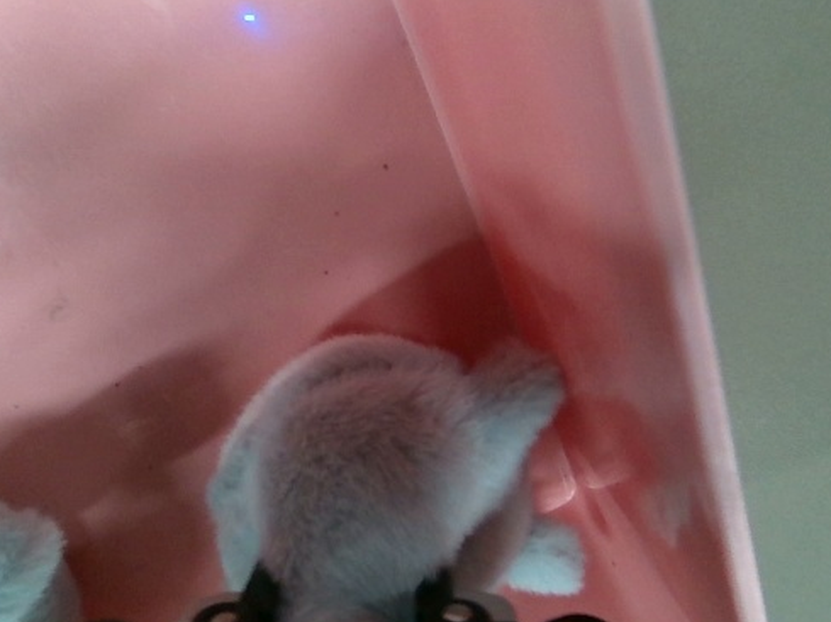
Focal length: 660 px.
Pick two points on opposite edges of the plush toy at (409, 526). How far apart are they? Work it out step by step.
Real span ≈ 8.1 cm
Opposite edges: (219, 547), (531, 513)
Span in pixels = √((531 − 219)² + (547 − 513)²) = 314 px
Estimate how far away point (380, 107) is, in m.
0.151
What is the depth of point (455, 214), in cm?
16.5
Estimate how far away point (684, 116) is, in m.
0.158
